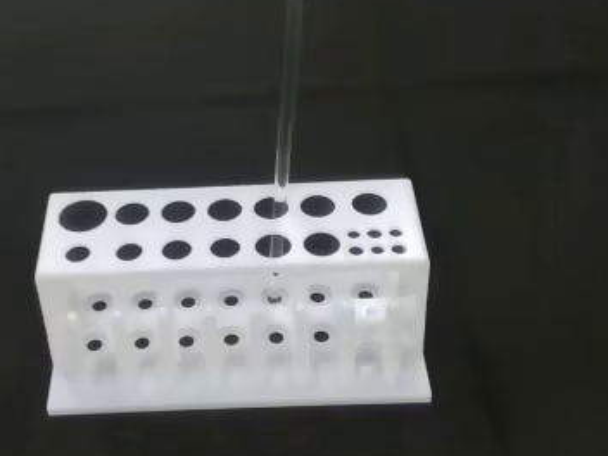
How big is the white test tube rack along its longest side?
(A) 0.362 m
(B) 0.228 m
B
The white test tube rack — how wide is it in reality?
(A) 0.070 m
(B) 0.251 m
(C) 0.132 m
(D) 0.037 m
C
